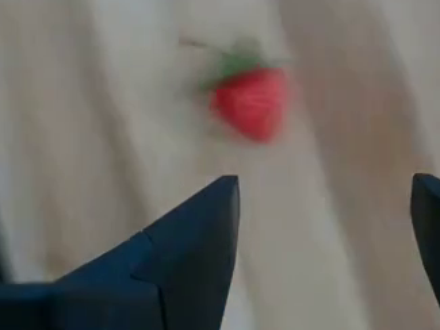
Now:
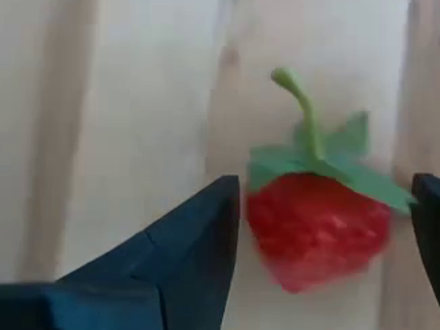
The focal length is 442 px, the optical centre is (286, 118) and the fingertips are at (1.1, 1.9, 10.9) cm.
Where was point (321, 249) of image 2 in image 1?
[263, 115]
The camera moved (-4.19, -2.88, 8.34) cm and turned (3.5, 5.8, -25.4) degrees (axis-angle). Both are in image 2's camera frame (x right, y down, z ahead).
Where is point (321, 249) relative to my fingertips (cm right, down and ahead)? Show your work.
In image 1: (263, 115)
Lens distortion: small
Corrected for the turn = (263, 115) rotated by (-3.5, -5.8, 25.4) degrees = (217, 122)
Parallax in y = 122 - 249 = -127 px
Pixels from centre = 122 - 118 = 4 px
Depth = (focal length × move down - pixels from centre × move ahead) / parallax = (442 × (-2.88) - 4 × 8.34) / (-127) = (-1272.96 - 33.36) / (-127) = -1306.32 / (-127) = 10.3 cm
Right of the camera = (x - centre x) × depth / focal length = (321 - 286) × 10.3 / 442 = 0.8 cm
Down from the camera = (y - centre y) × depth / focal length = (249 - 118) × 10.3 / 442 = 3.1 cm
Offset = (right, down, depth) - fingertips = (0.8, 3.1, 10.3) - (1.1, 1.9, 10.9) = (-0.3, 1.2, -0.6) cm
If I closed now, would that point be between the fingertips? yes
